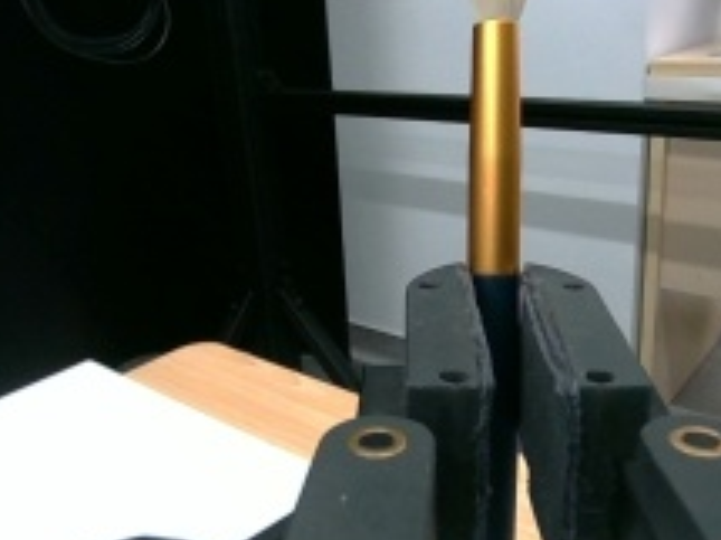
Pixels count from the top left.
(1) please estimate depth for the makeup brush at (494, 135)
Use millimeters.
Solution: It's roughly 97 mm from the lens.
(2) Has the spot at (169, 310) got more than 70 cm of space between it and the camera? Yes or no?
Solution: yes
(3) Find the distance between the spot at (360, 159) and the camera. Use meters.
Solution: Close to 1.708 m.
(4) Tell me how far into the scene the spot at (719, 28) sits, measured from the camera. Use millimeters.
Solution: The depth is 1421 mm.
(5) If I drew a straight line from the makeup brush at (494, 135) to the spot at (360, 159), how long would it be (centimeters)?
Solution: 162.8 cm
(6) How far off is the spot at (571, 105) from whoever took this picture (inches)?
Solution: About 38.7 in from the camera.
